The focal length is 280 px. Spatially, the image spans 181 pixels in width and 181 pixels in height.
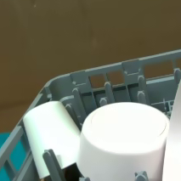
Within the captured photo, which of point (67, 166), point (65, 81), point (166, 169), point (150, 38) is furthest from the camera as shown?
point (150, 38)

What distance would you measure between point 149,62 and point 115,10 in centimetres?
17.2

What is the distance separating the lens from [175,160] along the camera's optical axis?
0.256 meters

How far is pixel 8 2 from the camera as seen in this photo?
59.7cm

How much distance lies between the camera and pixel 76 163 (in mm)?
335

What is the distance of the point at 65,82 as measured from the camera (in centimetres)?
48.5

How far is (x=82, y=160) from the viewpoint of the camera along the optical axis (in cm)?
29.5

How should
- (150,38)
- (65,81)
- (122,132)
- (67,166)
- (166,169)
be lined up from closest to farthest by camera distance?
1. (166,169)
2. (122,132)
3. (67,166)
4. (65,81)
5. (150,38)

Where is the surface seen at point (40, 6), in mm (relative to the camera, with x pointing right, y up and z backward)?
(-106, 177, -587)

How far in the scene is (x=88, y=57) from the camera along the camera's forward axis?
0.619 metres

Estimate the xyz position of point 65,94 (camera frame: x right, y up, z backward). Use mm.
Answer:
(-45, -8, -494)

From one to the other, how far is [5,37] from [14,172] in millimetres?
394

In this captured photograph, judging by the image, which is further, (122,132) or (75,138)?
(75,138)

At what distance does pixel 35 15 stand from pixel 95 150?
41.1cm

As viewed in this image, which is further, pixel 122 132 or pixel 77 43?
pixel 77 43

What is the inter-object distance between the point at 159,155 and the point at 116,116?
0.224 feet

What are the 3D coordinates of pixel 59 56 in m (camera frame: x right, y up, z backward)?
(-0.070, 0.077, -0.632)

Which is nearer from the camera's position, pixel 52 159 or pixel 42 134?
pixel 52 159

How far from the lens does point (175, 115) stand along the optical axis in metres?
0.259

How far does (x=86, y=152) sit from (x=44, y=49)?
39.0cm

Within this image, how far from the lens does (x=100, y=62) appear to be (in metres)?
0.618

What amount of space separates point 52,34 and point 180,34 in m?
0.271

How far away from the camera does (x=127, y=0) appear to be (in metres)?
0.547
